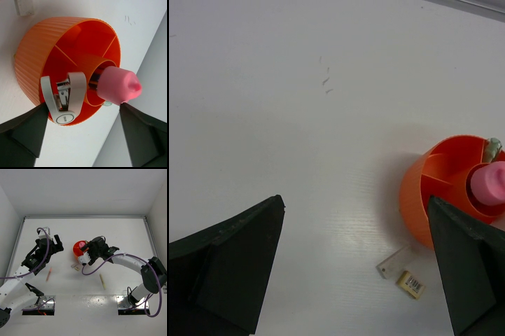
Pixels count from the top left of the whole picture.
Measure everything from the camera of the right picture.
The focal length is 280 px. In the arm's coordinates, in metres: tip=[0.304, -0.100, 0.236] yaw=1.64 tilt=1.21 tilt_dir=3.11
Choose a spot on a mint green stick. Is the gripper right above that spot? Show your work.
Mint green stick: at (492, 148)
Going straight down, the gripper lands at: (316, 237)
Error right in the picture ≈ 0.207 m
Error up in the picture ≈ 0.102 m
Picture right, in the arm's axes = (cos(yaw), sin(yaw)) = (cos(1.64), sin(1.64)) = (-0.069, 0.998)
Picture up, in the arm's axes = (-sin(yaw), cos(yaw)) = (-0.998, -0.069)
Move = error right · picture right + error up · picture up = 0.207 · (-0.069, 0.998) + 0.102 · (-0.998, -0.069) = (-0.116, 0.200) m
New position = tip + move = (0.304, -0.100) + (-0.116, 0.200) = (0.188, 0.100) m
Length of the move = √((-0.116)² + 0.200²) = 0.231 m
Lined up (within 0.02 m)? 0.231 ≥ 0.02, so no
